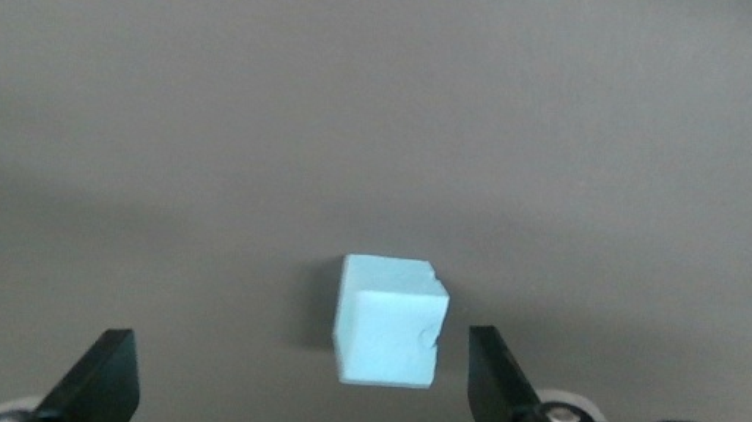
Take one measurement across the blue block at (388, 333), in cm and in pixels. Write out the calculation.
Real size ~ 8.4 cm
Edges: (383, 386), (397, 257)
Apparent size = sqrt((397 - 383)**2 + (386 - 257)**2) = 130 px
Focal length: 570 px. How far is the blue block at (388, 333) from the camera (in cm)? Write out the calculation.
Distance = focal length * real size / apparent size = 570 * 8.4 / 130 = 36.8 cm
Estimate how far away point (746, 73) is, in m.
0.39
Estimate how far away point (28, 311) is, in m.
0.39
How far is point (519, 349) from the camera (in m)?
0.42
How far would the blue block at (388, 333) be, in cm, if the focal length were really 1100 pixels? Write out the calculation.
Distance = focal length * real size / apparent size = 1100 * 8.4 / 130 = 71.1 cm
